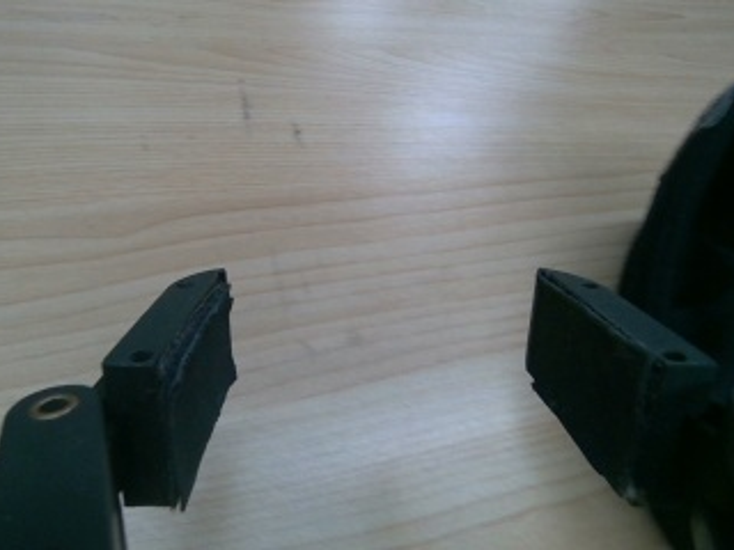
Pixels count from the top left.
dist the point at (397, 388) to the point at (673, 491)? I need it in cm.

8.9 centimetres

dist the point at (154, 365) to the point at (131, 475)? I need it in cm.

1.7 centimetres

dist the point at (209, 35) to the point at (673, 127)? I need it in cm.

25.5 centimetres

